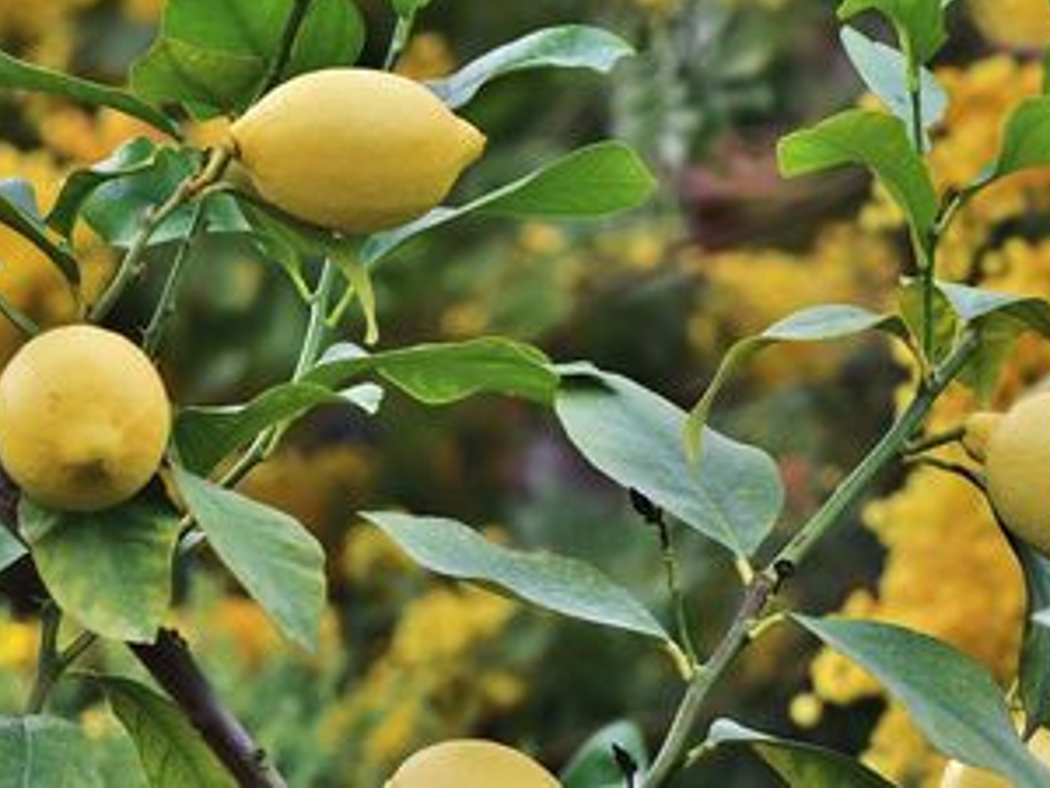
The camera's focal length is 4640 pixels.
### Next, the distance between the light green new leaf near (519, 572) and the ripe lemon near (355, 148). (Unit: m) Reply in plain English.
roughly 0.21 metres

### For this image, determine the depth of the ripe lemon near (355, 148). (Unit: m) Reply in plain English.
1.47 metres from the camera.

### Tell me the distance between the camera and the light green new leaf near (519, 572). (Unit: m) Reply in plain English.
It's 1.61 metres away.

### What's the camera depth reading for the spot at (1034, 134)? (Unit: m) Reply in plain English.
Roughly 1.58 metres from the viewpoint.

### From the camera, how far is the spot at (428, 134)? (Unit: m) Reply in plain English.
1.48 metres from the camera.

### How far is the spot at (715, 467) from where the picture was taken? (Unit: m) Reply in plain English.
The spot at (715, 467) sits about 1.69 metres away.

### Distance from the spot at (1034, 134) to the spot at (82, 516)? (Unit: m) Reply in plain English.
Somewhere around 0.36 metres.

### How far is the spot at (82, 516) from where the picture was taken? (Unit: m) Reply in plain English.
Its depth is about 1.48 metres.

